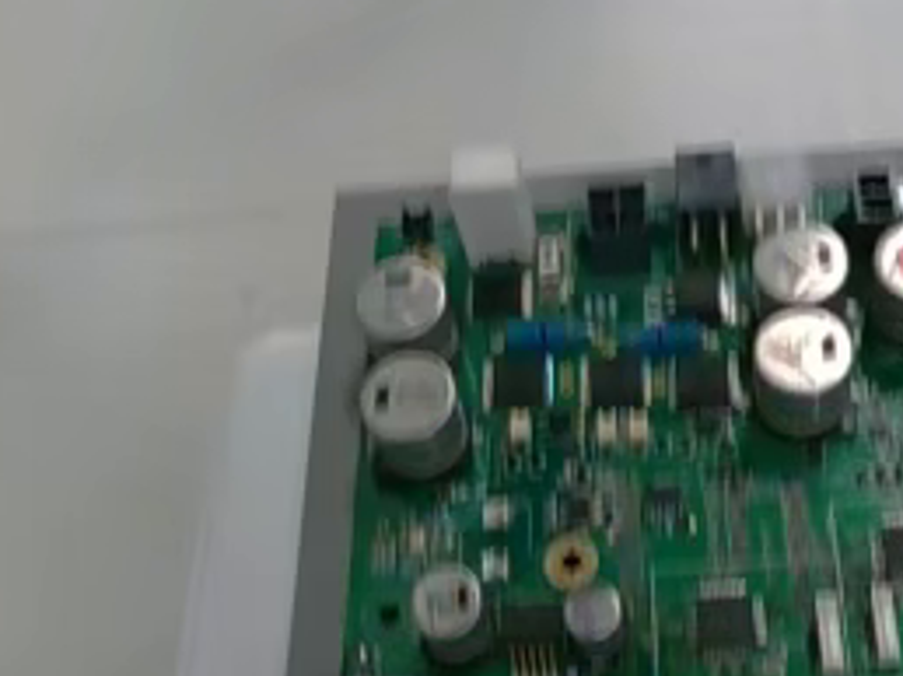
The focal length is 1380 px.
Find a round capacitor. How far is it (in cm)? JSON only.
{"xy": [803, 373], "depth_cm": 24.3}
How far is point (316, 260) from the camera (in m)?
0.477
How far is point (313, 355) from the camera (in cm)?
31.4
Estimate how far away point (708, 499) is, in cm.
24.9
